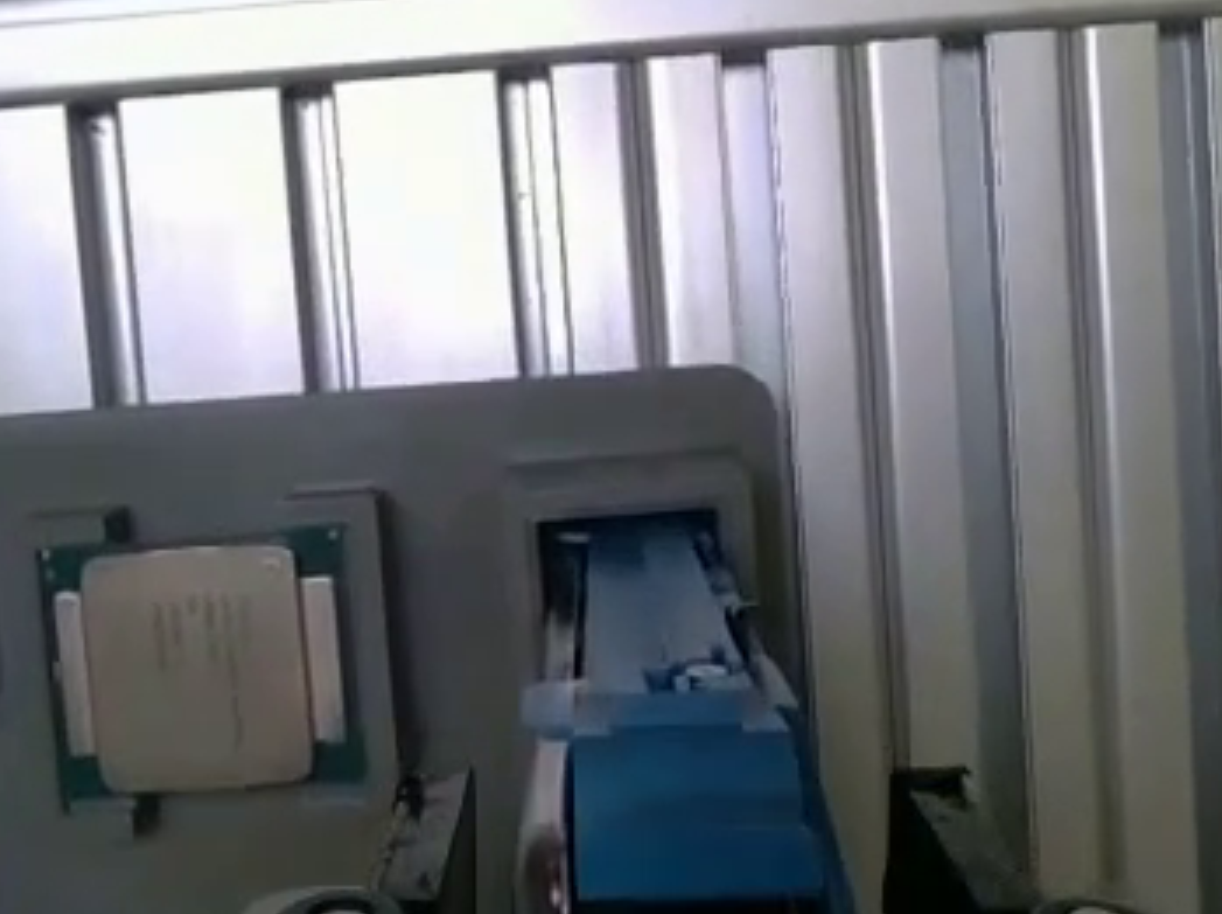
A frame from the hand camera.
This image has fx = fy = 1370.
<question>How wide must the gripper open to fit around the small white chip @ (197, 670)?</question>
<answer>36 mm</answer>
